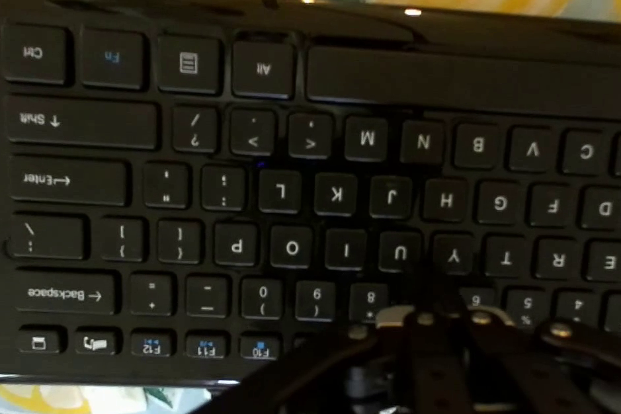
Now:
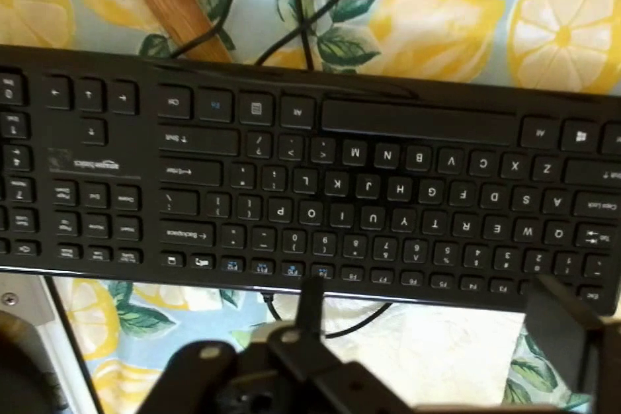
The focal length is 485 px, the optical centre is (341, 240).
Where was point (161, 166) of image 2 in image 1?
[14, 172]
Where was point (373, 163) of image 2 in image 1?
[400, 157]
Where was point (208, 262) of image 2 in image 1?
[107, 342]
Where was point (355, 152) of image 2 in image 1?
[367, 138]
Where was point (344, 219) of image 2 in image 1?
[351, 257]
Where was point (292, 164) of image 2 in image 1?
[256, 162]
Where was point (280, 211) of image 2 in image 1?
[235, 247]
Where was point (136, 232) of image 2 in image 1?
out of view
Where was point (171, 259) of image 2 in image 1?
[38, 341]
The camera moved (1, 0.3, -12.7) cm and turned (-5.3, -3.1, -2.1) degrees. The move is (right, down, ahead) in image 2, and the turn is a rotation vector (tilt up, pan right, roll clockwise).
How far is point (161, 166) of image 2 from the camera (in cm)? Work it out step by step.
Same point in image 1: (14, 172)
Lens distortion: small
With the camera's turn undone = (14, 172) rotated by (5.3, 3.1, 2.1) degrees = (49, 117)
Disparity in x = 49 − 161 = -112 px
Pixels from centre = 49 − 341 = -292 px
Depth = (focal length × move right − pixels from centre × move ahead) ÷ disparity = (485 × 1 − (-292) × (-12.7)) ÷ (-112) = (485 − 3708.4) ÷ (-112) = -3223.4 ÷ (-112) = 28.8 cm
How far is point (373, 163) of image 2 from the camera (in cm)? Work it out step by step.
Same point in image 1: (400, 157)
Lens distortion: small
With the camera's turn undone = (400, 157) rotated by (5.3, 3.1, 2.1) degrees = (432, 112)
Disparity in x = 432 − 373 = 59 px
Pixels from centre = 432 − 341 = 91 px
Depth = (focal length × move right − pixels from centre × move ahead) ÷ disparity = (485 × 1 − 91 × (-12.7)) ÷ 59 = (485 − (-1155.7)) ÷ 59 = 1640.7 ÷ 59 = 27.8 cm
